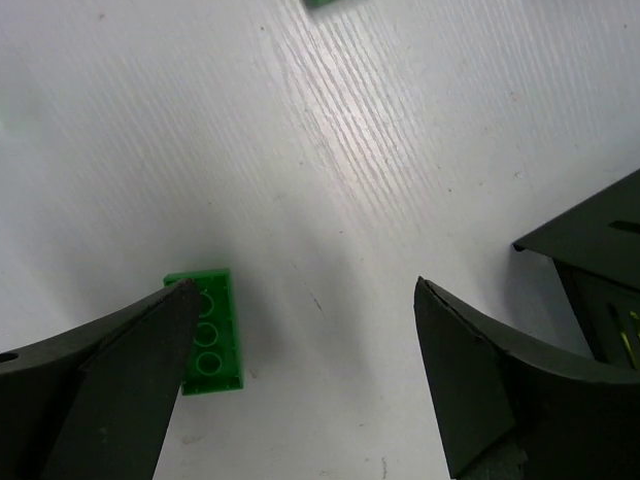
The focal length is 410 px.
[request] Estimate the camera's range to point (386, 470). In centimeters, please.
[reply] 24.6
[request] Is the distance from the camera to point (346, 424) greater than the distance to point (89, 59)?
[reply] Yes
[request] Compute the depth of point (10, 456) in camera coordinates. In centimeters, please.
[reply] 6.4
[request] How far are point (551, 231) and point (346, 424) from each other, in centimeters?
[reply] 15.8
